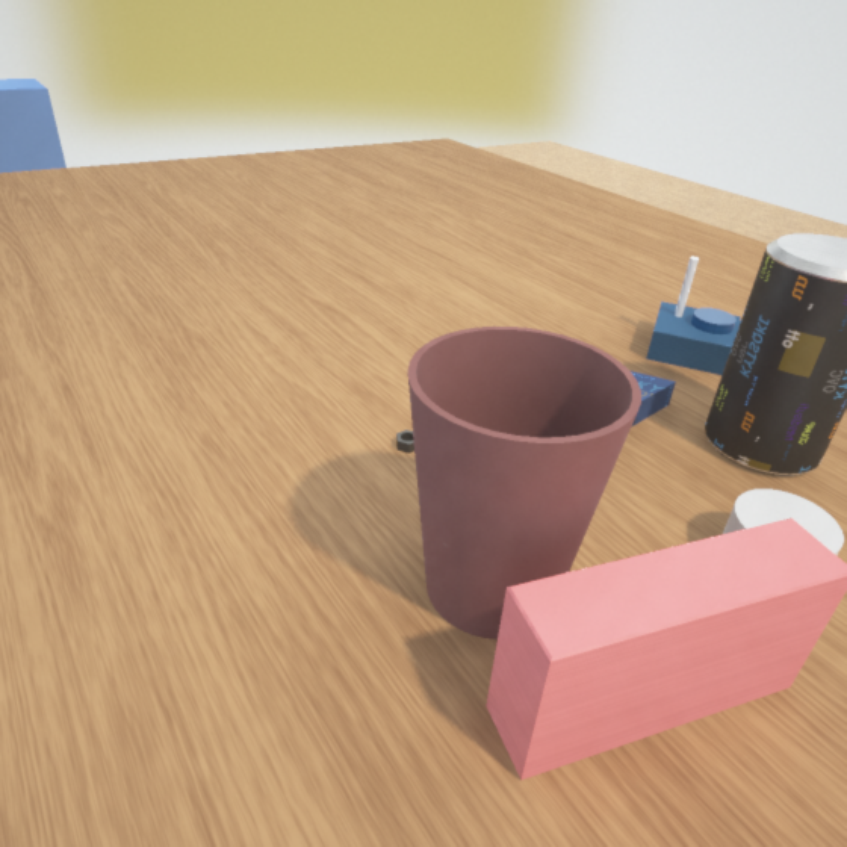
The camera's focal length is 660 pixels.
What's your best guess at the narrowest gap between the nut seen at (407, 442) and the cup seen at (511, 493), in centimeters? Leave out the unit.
8
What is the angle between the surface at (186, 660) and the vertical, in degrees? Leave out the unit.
90
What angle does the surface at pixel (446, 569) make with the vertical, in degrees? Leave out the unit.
7
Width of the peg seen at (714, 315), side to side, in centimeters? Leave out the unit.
3
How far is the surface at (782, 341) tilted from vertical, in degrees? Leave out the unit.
0
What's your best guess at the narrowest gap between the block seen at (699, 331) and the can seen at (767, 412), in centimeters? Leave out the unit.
6
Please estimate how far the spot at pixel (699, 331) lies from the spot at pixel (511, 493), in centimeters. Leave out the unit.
33
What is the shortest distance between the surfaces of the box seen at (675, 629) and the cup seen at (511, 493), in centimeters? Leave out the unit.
2
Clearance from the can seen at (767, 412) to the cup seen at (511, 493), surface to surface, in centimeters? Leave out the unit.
14
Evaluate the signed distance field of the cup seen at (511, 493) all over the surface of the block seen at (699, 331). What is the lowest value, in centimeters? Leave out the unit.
23
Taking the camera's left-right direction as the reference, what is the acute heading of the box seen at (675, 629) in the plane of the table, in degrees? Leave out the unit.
20
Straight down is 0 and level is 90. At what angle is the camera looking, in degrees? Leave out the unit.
56
